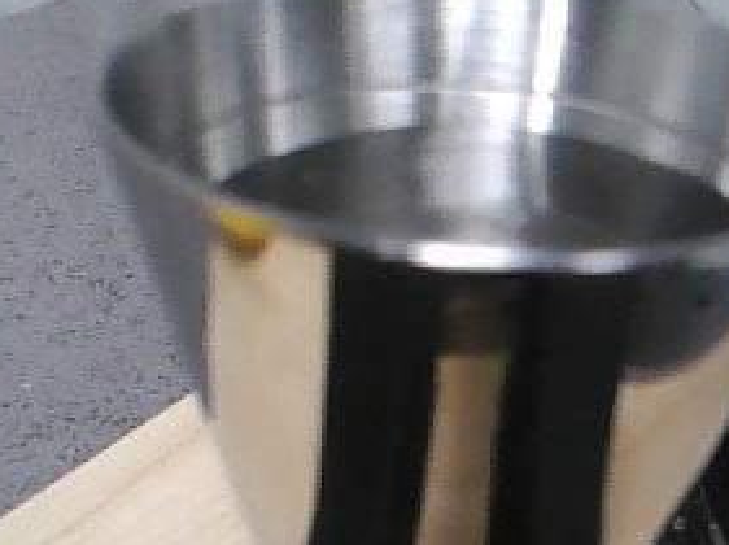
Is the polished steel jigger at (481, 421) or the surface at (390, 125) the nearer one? the polished steel jigger at (481, 421)
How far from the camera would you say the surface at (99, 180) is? 49.3 cm
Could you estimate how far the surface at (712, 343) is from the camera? 6.7 cm
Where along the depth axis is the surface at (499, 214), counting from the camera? 10.3 cm
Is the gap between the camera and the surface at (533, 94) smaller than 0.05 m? no
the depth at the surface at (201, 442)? 31.6 cm
